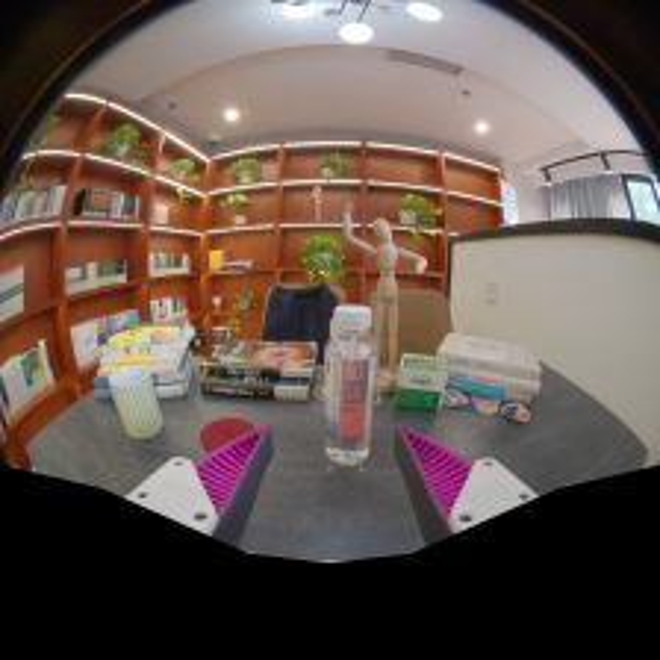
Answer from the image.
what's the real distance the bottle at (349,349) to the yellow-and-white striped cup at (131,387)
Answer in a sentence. The segment joining the bottle at (349,349) and the yellow-and-white striped cup at (131,387) has a length of 31 cm.
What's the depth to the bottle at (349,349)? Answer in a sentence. The camera is separated from the bottle at (349,349) by 25 cm.
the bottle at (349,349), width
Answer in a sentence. From the image, the width of the bottle at (349,349) is estimated at 5 cm.
